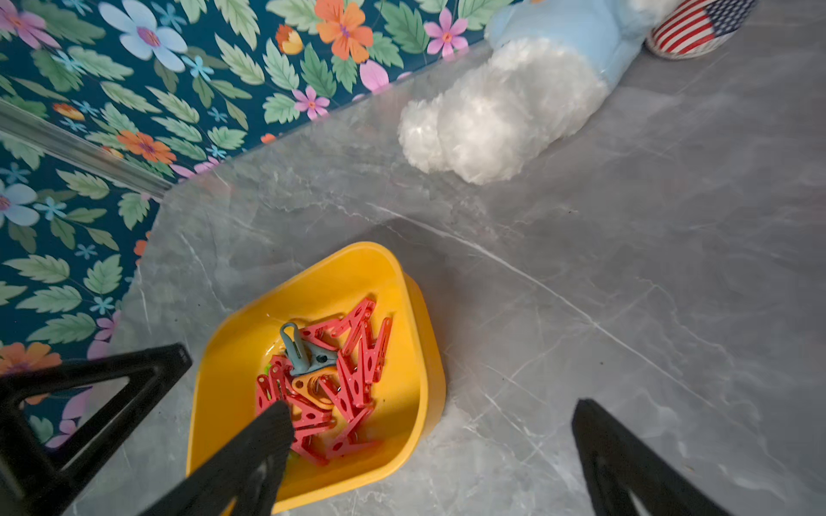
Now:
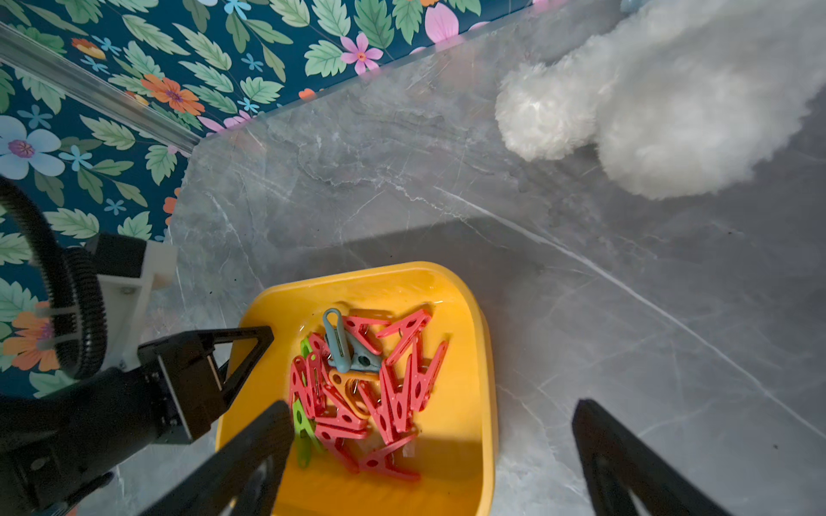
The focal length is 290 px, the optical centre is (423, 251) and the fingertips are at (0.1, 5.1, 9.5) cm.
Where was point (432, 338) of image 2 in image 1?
[378, 321]
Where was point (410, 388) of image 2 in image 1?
[363, 364]
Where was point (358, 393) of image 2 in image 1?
[320, 389]
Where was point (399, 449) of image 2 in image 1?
[359, 423]
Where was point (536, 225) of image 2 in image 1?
[442, 224]
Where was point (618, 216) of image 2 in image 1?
[498, 209]
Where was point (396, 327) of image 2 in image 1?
[346, 320]
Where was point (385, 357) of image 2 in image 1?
[340, 350]
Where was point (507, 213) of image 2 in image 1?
[421, 217]
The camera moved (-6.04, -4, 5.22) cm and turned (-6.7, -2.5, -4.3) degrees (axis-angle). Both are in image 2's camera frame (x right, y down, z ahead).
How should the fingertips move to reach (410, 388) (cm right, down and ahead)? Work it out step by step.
In image 1: (363, 364)
Lens distortion: small
Without the rotation = (363, 364) rotated by (6.7, 2.5, 4.3) degrees = (371, 322)
Disparity in y = 322 - 388 = -66 px
Pixels from centre = 322 - 251 = 71 px
Depth = (focal length × move down - pixels from centre × move ahead) / disparity = (290 × (-4) - 71 × 5.22) / (-66) = (-1160 - 370.62) / (-66) = -1530.62 / (-66) = 23.2 cm
Right of the camera ≈ -1.1 cm
Down from the camera ≈ 10.2 cm
From the fingertips = (right, down, depth) - fingertips = (-1.1, 10.2, 23.2) - (0.1, 5.1, 9.5) = (-1.2, 5.1, 13.7) cm
Would the fingertips close on that exact spot? no
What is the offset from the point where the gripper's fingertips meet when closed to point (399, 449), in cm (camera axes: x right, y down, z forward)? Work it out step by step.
In image 1: (359, 423)
Lens distortion: small
Without the rotation = (359, 423) rotated by (6.7, 2.5, 4.3) degrees = (365, 374)
Disparity in y = 374 - 449 = -75 px
Pixels from centre = 374 - 251 = 123 px
Depth = (focal length × move down - pixels from centre × move ahead) / disparity = (290 × (-4) - 123 × 5.22) / (-75) = (-1160 - 642.06) / (-75) = -1802.06 / (-75) = 24.0 cm
Right of the camera ≈ -2.1 cm
Down from the camera ≈ 15.4 cm
From the fingertips = (right, down, depth) - fingertips = (-2.1, 15.4, 24.0) - (0.1, 5.1, 9.5) = (-2.2, 10.3, 14.5) cm
Would the fingertips close on that exact spot? no
